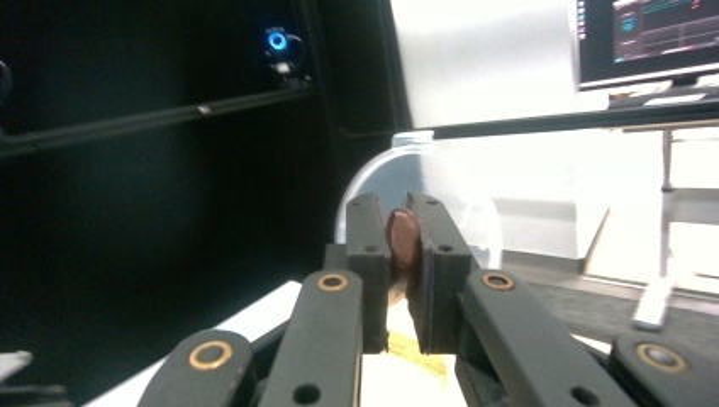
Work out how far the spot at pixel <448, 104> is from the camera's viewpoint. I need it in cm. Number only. 173.1
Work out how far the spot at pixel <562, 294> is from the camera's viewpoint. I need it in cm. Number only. 163.2
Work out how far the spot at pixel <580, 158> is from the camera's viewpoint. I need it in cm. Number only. 163.9
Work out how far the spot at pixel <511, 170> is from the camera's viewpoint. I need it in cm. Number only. 176.4
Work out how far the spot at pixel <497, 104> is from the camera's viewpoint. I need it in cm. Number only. 162.6
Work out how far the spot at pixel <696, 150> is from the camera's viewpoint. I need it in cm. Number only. 135.7
